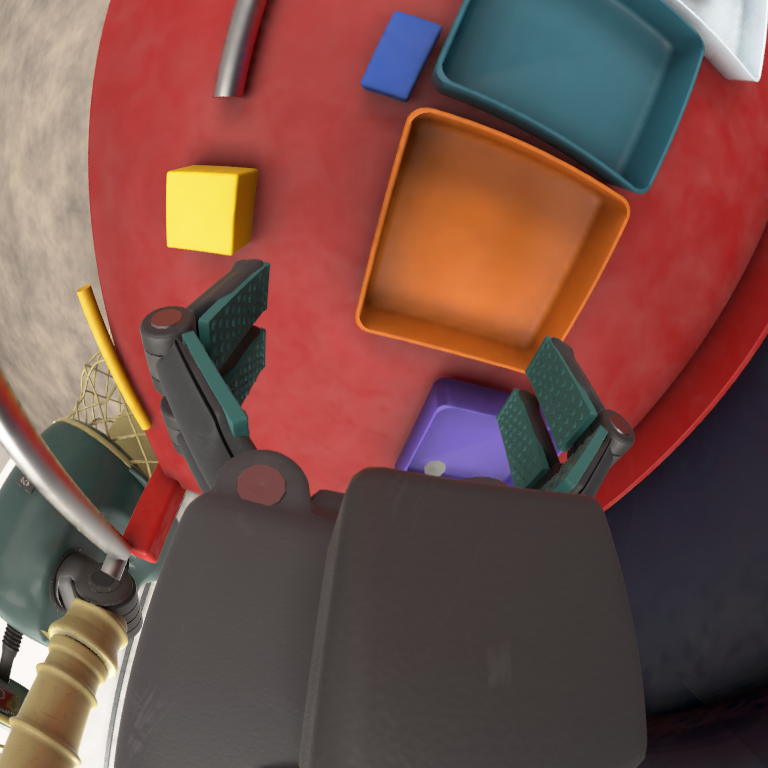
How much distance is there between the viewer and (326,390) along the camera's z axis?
0.276m

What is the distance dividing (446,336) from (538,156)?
0.408 feet

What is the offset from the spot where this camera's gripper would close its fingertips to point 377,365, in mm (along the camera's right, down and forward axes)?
(-11, 0, 120)

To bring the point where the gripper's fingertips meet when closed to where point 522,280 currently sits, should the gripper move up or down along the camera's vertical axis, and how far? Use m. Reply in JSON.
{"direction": "up", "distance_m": 0.053}

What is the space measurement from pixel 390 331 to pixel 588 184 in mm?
150

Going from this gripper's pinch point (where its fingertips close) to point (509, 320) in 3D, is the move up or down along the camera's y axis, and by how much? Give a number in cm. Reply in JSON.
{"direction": "up", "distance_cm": 3.0}

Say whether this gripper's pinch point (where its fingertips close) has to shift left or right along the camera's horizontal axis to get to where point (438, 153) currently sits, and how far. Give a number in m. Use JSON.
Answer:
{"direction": "right", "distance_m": 0.024}

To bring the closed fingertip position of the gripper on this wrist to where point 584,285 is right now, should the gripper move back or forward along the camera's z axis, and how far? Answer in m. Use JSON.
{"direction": "forward", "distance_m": 0.034}

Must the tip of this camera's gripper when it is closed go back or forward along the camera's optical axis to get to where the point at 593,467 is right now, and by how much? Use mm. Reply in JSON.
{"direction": "back", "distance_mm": 63}

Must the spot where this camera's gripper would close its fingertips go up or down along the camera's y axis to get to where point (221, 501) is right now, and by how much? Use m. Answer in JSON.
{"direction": "down", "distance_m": 0.032}

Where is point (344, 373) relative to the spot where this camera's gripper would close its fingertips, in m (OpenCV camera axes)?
(-0.038, 0.006, 0.128)

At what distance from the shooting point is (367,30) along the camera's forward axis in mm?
105

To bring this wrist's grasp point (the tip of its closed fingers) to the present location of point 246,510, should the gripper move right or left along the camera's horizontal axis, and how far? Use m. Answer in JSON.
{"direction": "left", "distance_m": 0.027}

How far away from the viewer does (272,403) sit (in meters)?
0.291

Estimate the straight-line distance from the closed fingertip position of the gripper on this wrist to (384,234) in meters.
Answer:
0.090

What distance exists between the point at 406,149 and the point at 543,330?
148 millimetres

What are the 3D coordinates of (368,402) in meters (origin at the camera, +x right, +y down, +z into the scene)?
(-0.013, 0.016, 0.282)

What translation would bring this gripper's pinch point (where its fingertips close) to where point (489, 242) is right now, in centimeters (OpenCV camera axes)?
(5.8, -7.2, 4.9)

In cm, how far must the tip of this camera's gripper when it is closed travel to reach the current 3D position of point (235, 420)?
8.7

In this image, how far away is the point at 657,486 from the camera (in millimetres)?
276
